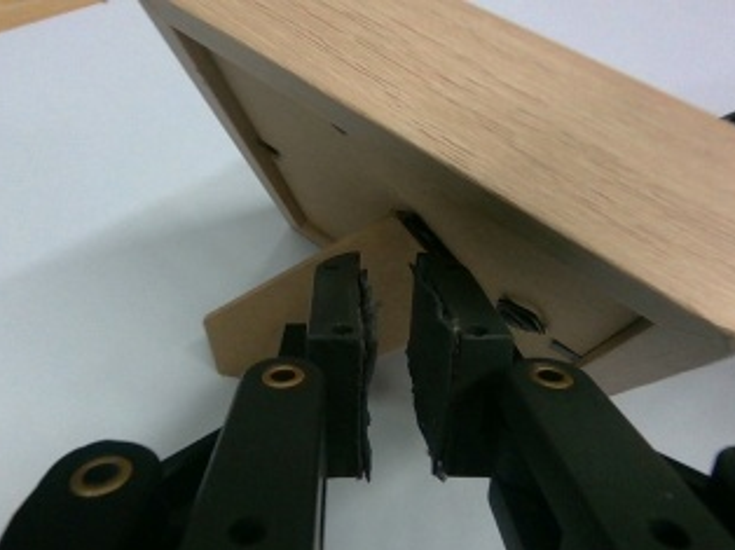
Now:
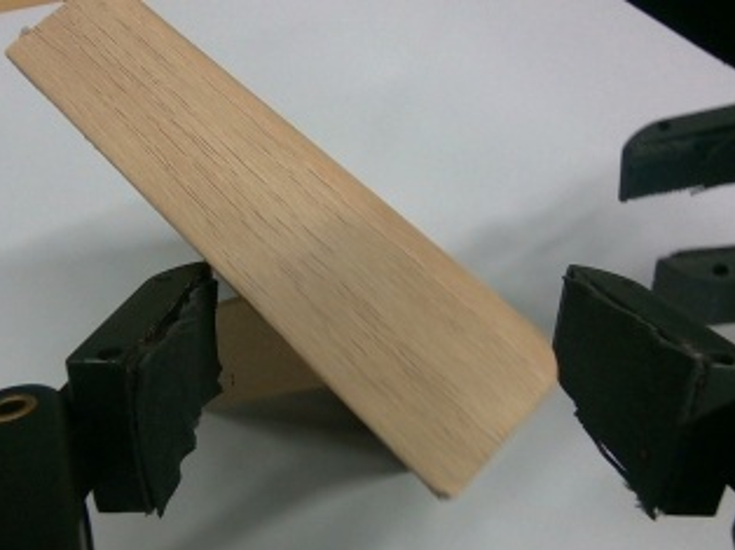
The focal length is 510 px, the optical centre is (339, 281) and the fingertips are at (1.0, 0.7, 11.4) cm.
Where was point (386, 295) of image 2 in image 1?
[623, 140]
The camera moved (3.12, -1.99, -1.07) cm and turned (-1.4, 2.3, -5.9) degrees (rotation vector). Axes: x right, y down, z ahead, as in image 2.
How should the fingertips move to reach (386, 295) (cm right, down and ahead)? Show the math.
In image 1: (623, 140)
Lens distortion: small
With the camera's turn undone = (623, 140) rotated by (1.4, -2.3, 5.9) degrees = (612, 158)
Shift in x = 612 - 386 = 226 px
Pixels from centre = 612 - 339 = 273 px
Depth = (focal length × move right - pixels from centre × move ahead) / shift = (510 × 3.12 - 273 × (-1.07)) / 226 = (1591.2 - (-292.11)) / 226 = 1883.31 / 226 = 8.3 cm
Right of the camera = (x - centre x) × depth / focal length = (386 - 339) × 8.3 / 510 = 0.8 cm
Down from the camera = (y - centre y) × depth / focal length = (295 - 281) × 8.3 / 510 = 0.2 cm
From the fingertips = (right, down, depth) - fingertips = (0.8, 0.2, 8.3) - (1.0, 0.7, 11.4) = (-0.2, -0.5, -3.1) cm
Is that point where the fingertips would close? maybe
